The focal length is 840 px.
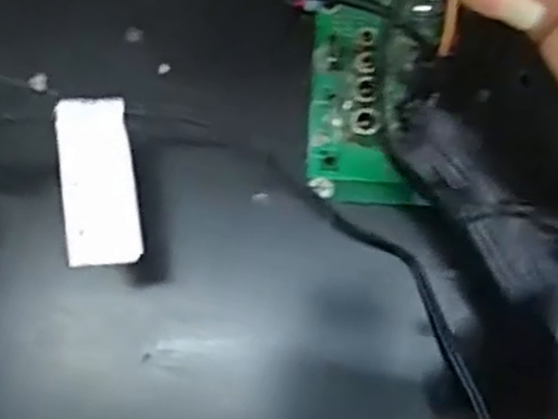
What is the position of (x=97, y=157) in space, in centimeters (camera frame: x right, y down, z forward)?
(-5.0, -1.4, 23.0)

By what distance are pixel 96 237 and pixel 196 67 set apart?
130mm

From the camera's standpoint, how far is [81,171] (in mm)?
228

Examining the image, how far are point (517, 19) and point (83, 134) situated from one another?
0.12 meters

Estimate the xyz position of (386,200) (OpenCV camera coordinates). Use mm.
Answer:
(33, -3, 259)

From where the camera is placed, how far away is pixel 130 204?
9.04 inches

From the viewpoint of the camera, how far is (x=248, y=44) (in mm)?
338

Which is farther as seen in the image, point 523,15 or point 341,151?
point 341,151

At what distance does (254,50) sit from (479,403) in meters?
0.17

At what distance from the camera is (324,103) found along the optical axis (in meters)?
0.27

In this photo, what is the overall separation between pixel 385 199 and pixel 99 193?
0.09 meters

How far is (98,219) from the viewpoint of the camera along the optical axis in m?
0.23

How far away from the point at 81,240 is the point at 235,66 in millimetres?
137

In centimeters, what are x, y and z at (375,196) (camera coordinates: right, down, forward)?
(3.0, -0.4, 26.0)

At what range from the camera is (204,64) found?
0.34 meters

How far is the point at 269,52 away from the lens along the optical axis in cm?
33.8

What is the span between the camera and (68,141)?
22.8 cm

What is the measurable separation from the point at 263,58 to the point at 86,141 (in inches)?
4.97

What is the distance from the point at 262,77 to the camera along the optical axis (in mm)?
340
